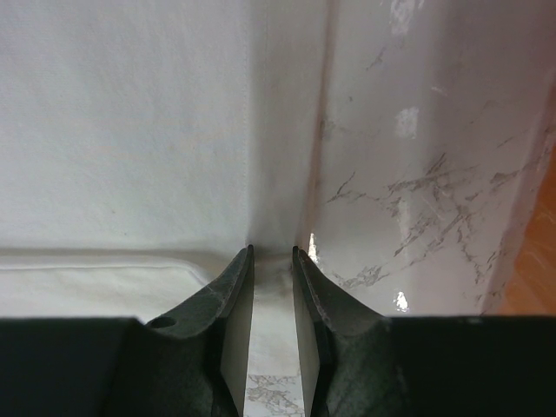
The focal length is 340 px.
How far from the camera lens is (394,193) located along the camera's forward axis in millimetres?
141

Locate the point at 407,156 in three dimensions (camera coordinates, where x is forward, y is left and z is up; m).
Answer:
(0.131, -0.050, 0.020)

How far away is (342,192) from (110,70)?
94 mm

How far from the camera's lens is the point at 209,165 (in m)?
0.129

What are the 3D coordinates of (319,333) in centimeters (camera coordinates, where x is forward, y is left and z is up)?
(7.1, -0.9, -2.6)

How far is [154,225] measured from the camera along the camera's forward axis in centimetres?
14.4

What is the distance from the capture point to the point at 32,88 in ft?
0.358

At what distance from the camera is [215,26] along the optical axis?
10.2cm

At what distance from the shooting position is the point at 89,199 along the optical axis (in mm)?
135

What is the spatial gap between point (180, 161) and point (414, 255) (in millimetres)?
116

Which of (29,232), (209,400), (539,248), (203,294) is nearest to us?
(209,400)

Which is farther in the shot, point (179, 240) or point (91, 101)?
point (179, 240)

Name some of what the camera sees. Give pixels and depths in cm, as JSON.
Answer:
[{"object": "cloth", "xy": [131, 131], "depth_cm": 11.9}]

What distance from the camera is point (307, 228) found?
5.87 inches

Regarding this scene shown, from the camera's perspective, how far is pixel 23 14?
9.7 cm

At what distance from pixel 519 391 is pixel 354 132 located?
0.341ft

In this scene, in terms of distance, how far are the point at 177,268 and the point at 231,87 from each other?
0.085 meters
